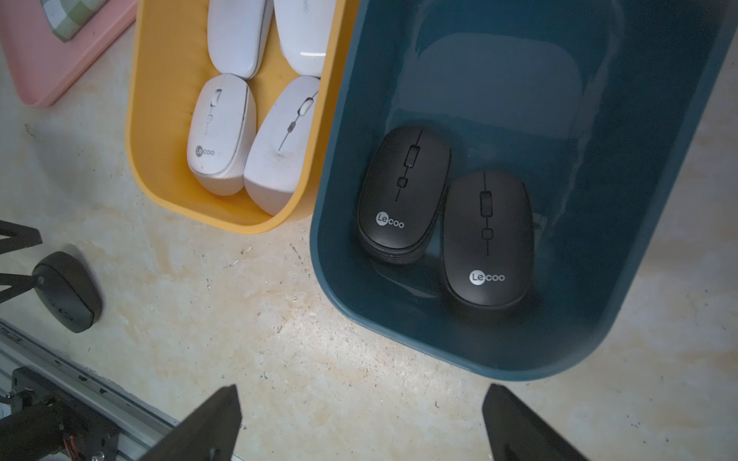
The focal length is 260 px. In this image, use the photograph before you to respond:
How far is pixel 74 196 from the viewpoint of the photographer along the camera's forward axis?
12.35 inches

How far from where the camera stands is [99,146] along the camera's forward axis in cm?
29.7

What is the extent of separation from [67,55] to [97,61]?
0.033 meters

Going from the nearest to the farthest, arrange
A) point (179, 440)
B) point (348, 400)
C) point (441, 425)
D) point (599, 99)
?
point (179, 440) < point (599, 99) < point (441, 425) < point (348, 400)

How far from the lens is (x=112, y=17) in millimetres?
268

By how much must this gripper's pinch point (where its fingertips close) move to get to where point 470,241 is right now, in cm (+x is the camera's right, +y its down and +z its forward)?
(6.9, -5.1, 7.3)

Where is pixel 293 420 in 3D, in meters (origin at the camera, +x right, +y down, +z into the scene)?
(-0.068, 0.160, 0.250)

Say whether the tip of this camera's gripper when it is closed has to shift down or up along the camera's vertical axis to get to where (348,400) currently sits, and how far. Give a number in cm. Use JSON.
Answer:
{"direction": "down", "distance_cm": 8.2}

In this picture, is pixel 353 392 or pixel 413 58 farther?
pixel 353 392

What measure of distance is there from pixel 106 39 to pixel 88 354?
0.345 metres

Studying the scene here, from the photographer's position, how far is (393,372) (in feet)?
0.717

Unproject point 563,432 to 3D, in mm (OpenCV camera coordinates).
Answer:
(144, 127, 186)

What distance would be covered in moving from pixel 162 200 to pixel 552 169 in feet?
0.923

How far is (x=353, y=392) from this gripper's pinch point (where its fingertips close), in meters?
0.154

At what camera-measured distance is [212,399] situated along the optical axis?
0.084 meters

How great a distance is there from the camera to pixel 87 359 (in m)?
0.329

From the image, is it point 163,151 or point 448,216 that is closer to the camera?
point 448,216

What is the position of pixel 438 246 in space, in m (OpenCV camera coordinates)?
(0.057, 0.003, 0.199)

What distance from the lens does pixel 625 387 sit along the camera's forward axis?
174 mm

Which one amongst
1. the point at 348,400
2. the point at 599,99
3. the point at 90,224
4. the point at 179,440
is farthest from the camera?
the point at 90,224

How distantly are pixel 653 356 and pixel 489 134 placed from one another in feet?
0.569

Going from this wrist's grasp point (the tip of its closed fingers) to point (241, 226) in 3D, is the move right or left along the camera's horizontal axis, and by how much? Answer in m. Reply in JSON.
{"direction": "left", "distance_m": 0.085}

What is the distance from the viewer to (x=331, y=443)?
0.241 metres

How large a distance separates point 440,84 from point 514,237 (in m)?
0.115

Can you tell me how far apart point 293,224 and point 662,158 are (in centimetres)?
23.3

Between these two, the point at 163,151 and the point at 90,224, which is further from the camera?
the point at 90,224

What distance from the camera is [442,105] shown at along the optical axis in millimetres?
190
